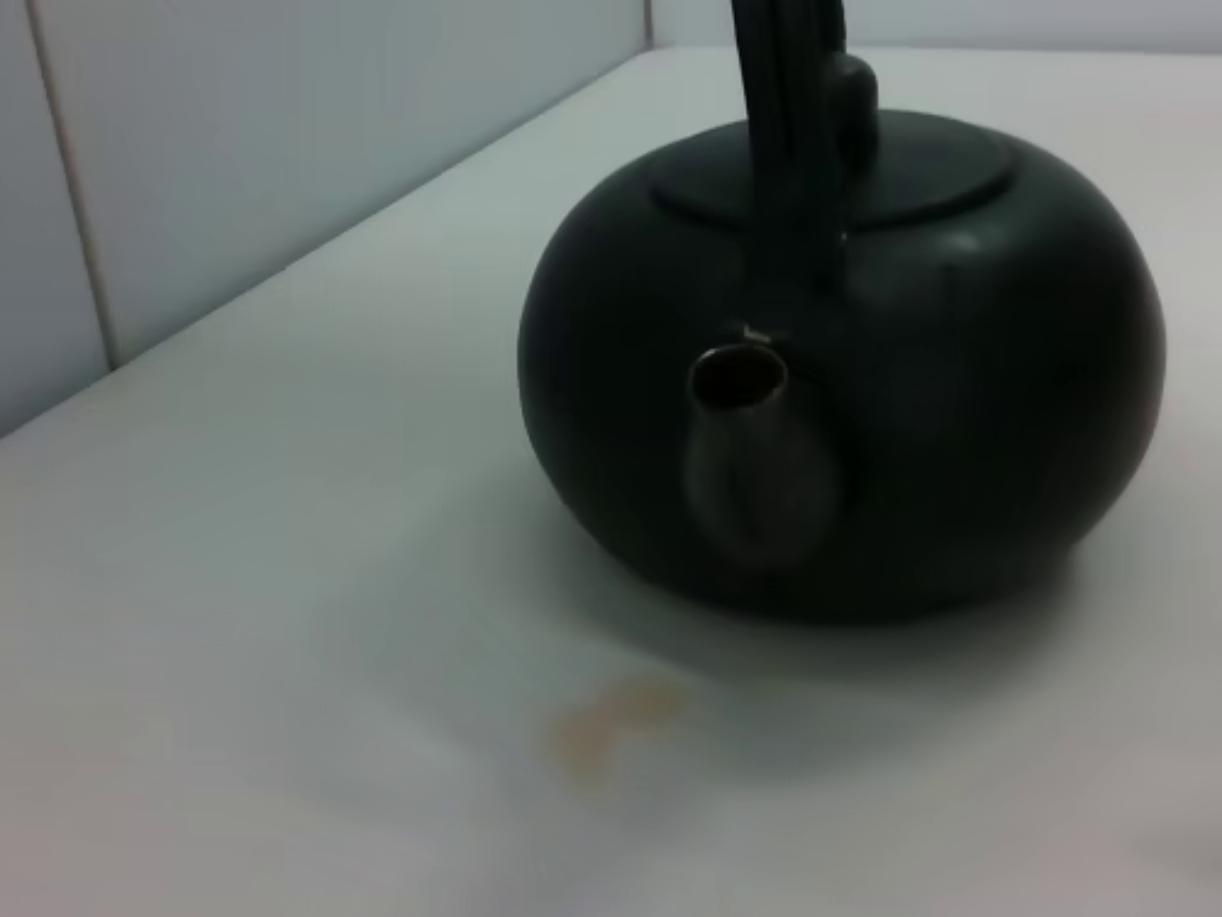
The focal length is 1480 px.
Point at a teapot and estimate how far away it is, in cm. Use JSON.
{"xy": [840, 345], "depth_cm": 27.1}
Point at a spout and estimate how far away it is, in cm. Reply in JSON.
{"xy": [764, 474], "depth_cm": 25.3}
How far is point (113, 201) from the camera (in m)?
0.469
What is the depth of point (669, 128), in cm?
64.0
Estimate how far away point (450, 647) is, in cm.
32.1
